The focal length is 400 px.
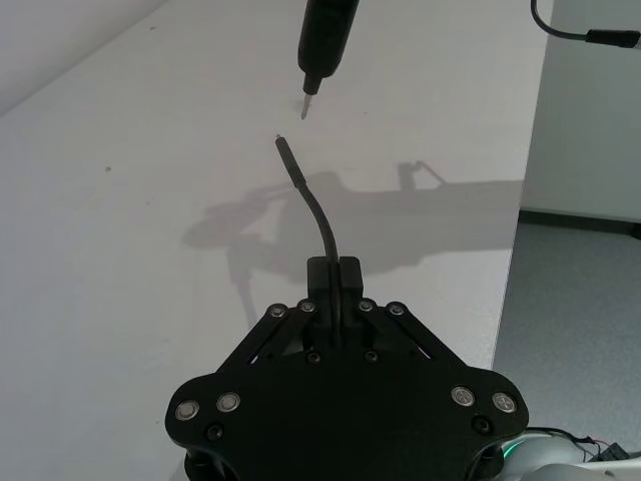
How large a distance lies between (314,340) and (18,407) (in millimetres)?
237

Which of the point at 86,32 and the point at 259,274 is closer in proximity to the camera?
the point at 259,274

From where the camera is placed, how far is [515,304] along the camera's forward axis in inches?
42.64

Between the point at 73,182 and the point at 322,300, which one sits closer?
the point at 322,300

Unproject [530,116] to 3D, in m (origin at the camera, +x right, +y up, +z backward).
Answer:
(0.197, 0.118, -0.366)

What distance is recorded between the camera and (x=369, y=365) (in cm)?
11.4

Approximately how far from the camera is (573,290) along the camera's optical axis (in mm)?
1087

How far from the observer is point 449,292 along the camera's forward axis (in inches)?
10.87

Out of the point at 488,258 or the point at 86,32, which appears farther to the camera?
the point at 86,32

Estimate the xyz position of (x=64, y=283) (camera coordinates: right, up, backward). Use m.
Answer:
(-0.197, -0.031, -0.301)

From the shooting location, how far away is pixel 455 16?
47.7 centimetres

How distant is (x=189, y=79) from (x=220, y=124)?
10.1 centimetres

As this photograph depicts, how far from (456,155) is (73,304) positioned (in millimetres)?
333

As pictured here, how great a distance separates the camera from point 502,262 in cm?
28.6

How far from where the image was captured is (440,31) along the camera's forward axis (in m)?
0.464

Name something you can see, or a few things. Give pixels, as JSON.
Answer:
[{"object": "cable", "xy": [327, 234]}]

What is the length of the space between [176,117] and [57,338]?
0.790ft

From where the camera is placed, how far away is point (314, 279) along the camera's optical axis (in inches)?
6.44
